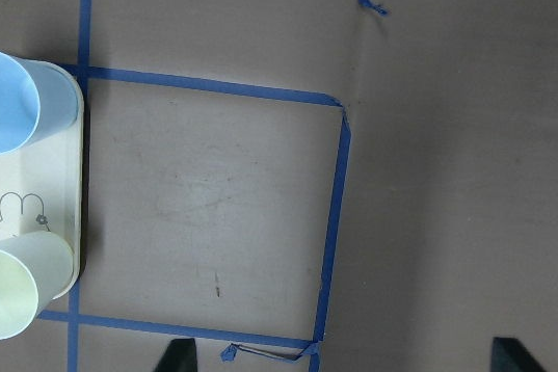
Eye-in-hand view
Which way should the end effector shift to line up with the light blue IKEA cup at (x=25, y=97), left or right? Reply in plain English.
The light blue IKEA cup at (x=25, y=97) lies to the gripper's left.

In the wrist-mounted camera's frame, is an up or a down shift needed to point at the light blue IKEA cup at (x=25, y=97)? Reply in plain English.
For the fingers to point right at the light blue IKEA cup at (x=25, y=97), the wrist-cam view says move up.

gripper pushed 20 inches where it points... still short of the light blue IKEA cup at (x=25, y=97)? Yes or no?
no

